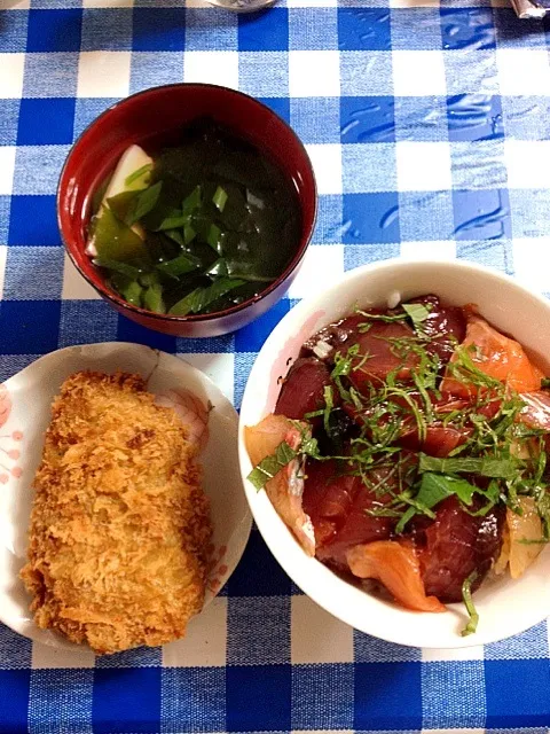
### I want to know how far the red rim of bowl near (217,313) is from the camera.
A. 54.4 cm
B. 26.9 cm
A.

### Estimate the real-world distance between the red lacquer soup bowl near (163,125) and the red rim of bowl near (217,313).
A. 3.9 cm
B. 2.4 cm
C. 10.7 cm
D. 6.5 cm
C.

### how far is it the salmon slice near (285,477) to the surface at (171,287)
A. 6.1 cm
B. 1.7 cm
C. 11.7 cm
D. 3.2 cm
C.

